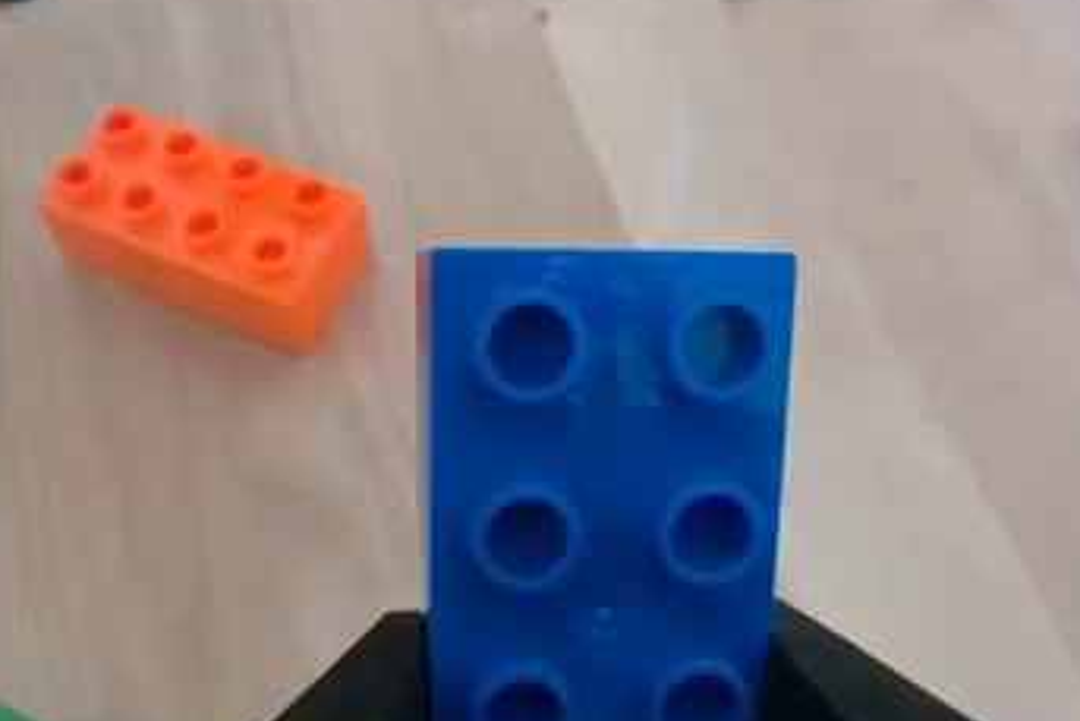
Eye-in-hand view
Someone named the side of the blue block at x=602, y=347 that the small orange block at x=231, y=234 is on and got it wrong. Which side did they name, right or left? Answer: Right.
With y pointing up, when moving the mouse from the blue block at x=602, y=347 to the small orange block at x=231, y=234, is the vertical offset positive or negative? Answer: Positive.
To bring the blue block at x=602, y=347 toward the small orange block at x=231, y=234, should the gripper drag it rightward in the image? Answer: No.
